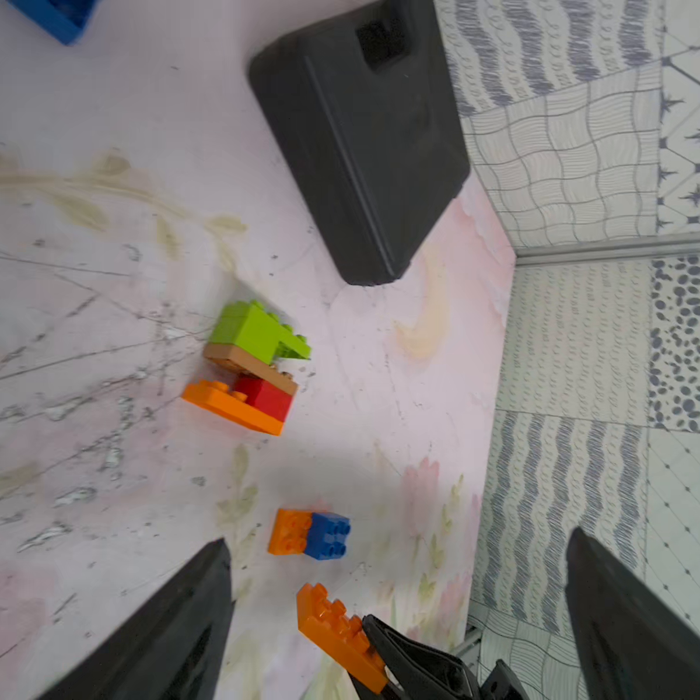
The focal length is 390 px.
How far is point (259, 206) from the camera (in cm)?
30.2
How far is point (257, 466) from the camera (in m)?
0.31
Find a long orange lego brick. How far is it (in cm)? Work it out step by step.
Location: (336, 633)
Edge pixels: (297, 596), (384, 671)
Apparent size = √((384 - 297)² + (671 - 596)²) = 115 px
Physical size ≈ 6.6 cm
Distance = focal length · physical size / apparent size = 390 · 6.6 / 115 = 22.4 cm
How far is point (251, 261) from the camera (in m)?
0.30
